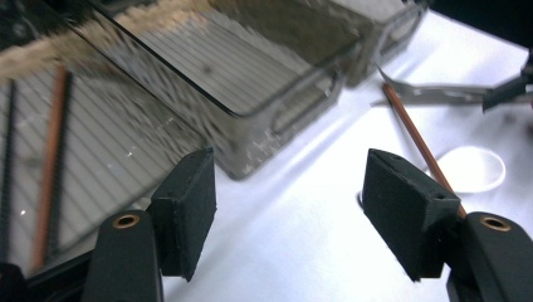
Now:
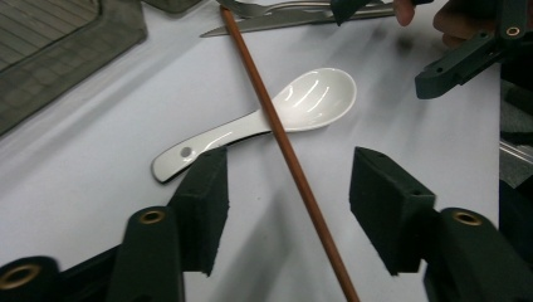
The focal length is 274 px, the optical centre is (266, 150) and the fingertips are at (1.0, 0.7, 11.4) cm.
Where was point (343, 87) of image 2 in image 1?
[491, 165]
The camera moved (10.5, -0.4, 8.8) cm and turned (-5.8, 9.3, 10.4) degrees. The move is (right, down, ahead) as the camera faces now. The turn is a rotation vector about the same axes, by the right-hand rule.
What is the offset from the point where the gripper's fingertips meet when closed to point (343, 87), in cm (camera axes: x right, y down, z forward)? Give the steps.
Same point in image 1: (491, 165)
Lens distortion: small
With the camera's turn undone = (491, 165) rotated by (5.8, -9.3, -10.4) degrees = (423, 104)
Parallax in x = 423 - 343 = 80 px
Pixels from centre = 423 - 266 = 157 px
Depth = (focal length * move right - pixels from centre * move ahead) / parallax = (274 * 10.5 - 157 * 8.8) / 80 = (2877 - 1381.6) / 80 = 1495.4 / 80 = 18.7 cm
Right of the camera = (x - centre x) * depth / focal length = (343 - 266) * 18.7 / 274 = 5.3 cm
Down from the camera = (y - centre y) * depth / focal length = (87 - 150) * 18.7 / 274 = -4.3 cm
From the fingertips = (right, down, depth) - fingertips = (5.3, -4.3, 18.7) - (1.0, 0.7, 11.4) = (4.3, -5.0, 7.3) cm
Would closing now pinch that exact spot? no
